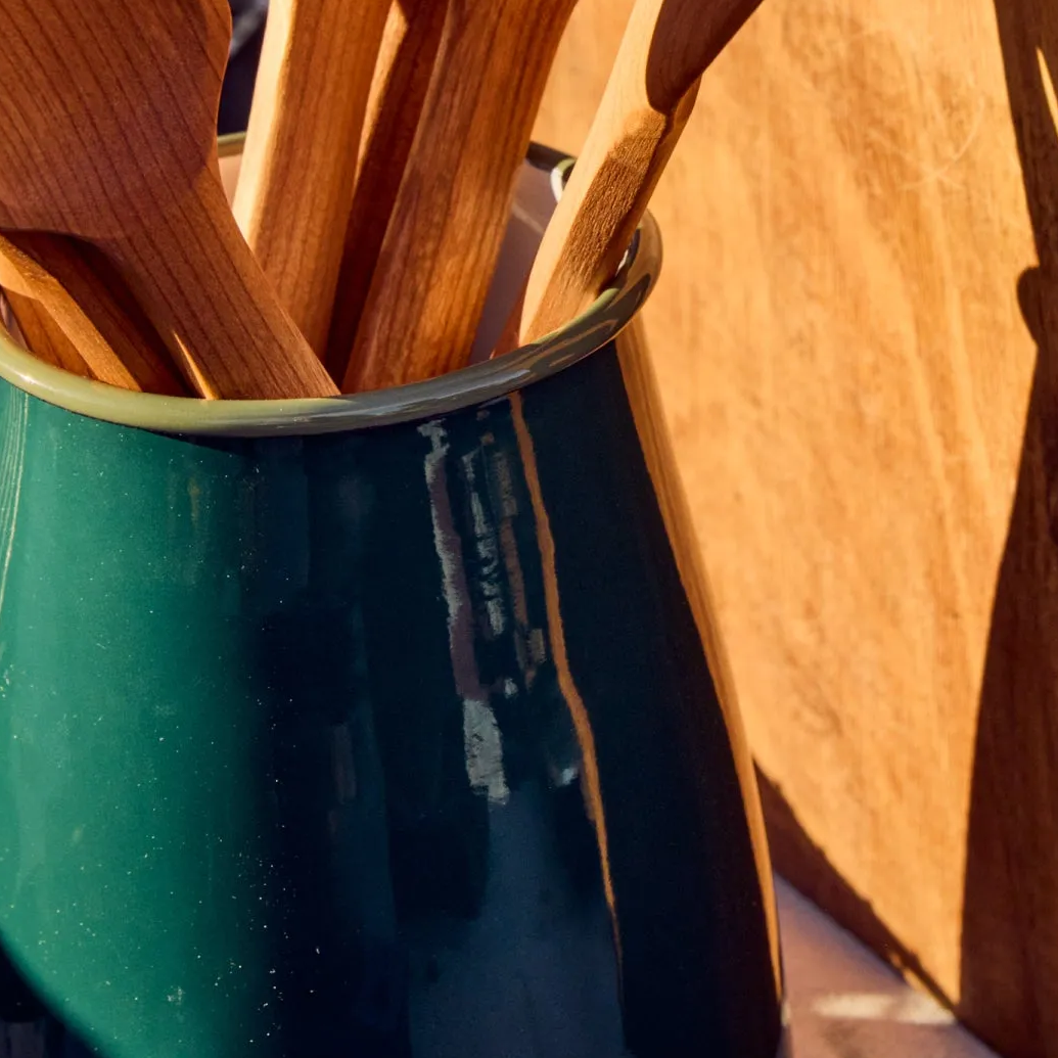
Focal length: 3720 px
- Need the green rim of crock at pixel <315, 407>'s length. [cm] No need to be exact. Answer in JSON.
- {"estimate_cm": 11}
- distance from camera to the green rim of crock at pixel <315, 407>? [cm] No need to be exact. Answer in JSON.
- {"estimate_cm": 62}
